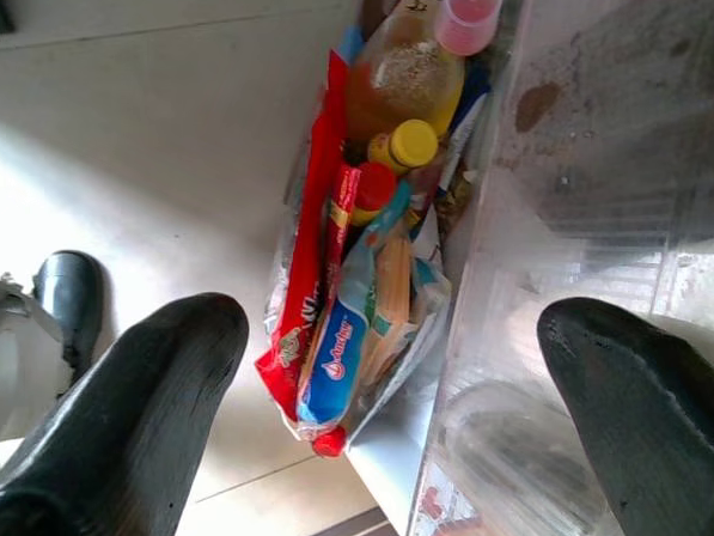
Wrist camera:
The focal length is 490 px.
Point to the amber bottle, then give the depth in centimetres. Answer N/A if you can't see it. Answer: (401, 74), 35.1 cm
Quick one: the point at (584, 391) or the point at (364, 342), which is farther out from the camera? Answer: The point at (364, 342)
